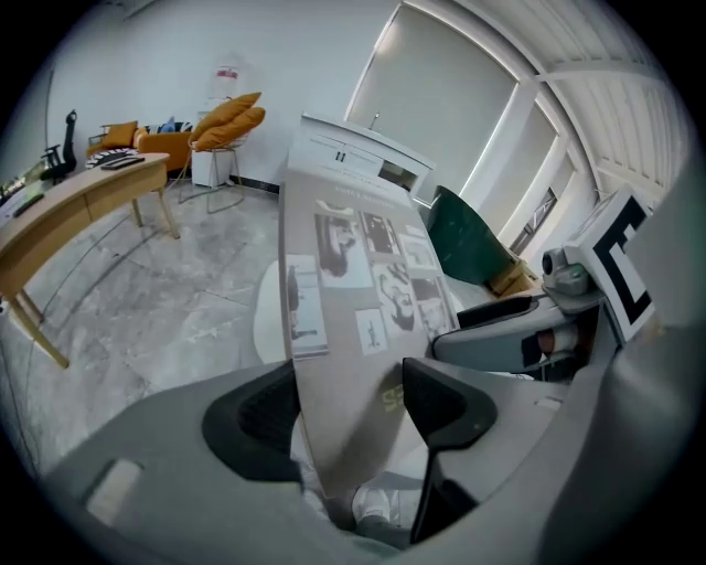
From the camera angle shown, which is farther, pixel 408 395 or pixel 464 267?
pixel 464 267

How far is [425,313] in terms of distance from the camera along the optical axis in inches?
4.80

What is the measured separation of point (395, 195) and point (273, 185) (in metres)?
1.84

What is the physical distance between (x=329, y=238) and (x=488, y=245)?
1699 millimetres

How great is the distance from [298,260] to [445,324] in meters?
0.12

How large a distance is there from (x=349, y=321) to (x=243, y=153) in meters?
2.06

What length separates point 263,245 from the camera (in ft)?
2.92

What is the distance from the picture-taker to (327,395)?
0.07 metres

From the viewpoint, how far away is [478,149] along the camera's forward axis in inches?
49.74

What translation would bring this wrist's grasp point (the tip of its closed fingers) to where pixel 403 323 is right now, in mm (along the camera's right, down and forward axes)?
(27, -25, 1)

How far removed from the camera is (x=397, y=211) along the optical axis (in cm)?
14.4

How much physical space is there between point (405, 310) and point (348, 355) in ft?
0.17

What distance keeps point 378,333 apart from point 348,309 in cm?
2.5

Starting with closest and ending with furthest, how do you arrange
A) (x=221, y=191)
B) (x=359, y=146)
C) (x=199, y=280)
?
(x=199, y=280) → (x=359, y=146) → (x=221, y=191)

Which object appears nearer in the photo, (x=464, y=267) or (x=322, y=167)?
(x=322, y=167)

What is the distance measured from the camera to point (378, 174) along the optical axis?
1109mm

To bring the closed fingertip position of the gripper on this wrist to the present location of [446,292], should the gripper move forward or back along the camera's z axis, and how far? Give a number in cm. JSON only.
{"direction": "forward", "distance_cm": 2.8}

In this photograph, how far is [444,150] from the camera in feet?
4.34

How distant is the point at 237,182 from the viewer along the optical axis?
1422 millimetres

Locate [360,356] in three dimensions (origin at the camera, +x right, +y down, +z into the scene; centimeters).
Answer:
(0.5, 4.3, 9.2)

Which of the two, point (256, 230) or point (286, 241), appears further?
point (256, 230)

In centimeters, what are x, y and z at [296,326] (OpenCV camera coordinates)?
(-2.9, 2.2, 8.3)

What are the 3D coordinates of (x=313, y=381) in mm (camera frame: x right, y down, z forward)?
(-19, 49, 75)

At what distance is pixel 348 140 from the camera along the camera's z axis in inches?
36.01

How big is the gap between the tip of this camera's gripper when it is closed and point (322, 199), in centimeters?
11.9

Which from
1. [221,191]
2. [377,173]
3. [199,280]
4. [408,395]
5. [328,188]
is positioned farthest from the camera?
[221,191]

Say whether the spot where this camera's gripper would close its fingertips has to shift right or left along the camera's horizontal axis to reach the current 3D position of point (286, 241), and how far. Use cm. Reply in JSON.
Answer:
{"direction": "left", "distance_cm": 4.8}
